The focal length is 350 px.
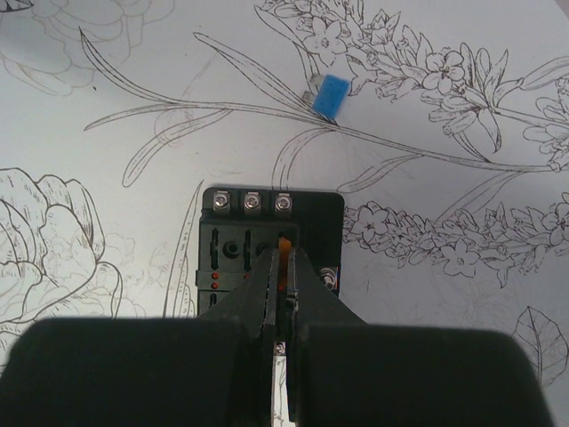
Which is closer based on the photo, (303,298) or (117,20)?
(303,298)

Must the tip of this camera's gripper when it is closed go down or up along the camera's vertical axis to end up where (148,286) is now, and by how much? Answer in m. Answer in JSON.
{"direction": "down", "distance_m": 0.019}

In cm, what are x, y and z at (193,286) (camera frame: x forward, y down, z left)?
(18.2, 3.7, 4.9)

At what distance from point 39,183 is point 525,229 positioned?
253mm

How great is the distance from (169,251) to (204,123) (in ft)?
0.222

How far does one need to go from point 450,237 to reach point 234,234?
11.1 centimetres

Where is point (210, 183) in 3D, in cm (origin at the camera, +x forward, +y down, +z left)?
(17.7, -1.6, 3.9)

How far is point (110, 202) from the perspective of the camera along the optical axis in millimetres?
177

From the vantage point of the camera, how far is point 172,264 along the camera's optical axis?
7.10 inches

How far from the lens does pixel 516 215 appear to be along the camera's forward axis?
18.2 centimetres

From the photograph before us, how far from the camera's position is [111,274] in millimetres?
180

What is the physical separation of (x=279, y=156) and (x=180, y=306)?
94 millimetres

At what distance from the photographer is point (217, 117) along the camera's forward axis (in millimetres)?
174

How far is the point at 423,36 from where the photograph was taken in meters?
0.173

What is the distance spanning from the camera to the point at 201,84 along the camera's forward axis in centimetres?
17.3

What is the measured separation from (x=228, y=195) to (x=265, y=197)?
18mm

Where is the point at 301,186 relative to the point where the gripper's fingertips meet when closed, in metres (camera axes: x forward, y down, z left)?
(0.029, -0.033, -0.013)

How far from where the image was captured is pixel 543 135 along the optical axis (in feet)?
0.585

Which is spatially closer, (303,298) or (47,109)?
(303,298)

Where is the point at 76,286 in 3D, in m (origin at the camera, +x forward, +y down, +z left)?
(0.180, 0.037, 0.110)

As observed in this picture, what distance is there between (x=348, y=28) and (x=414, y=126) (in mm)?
59

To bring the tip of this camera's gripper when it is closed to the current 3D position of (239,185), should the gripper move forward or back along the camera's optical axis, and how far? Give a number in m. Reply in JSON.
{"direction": "forward", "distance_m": 0.029}

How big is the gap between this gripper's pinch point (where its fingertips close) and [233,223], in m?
0.029

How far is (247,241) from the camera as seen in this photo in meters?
0.165
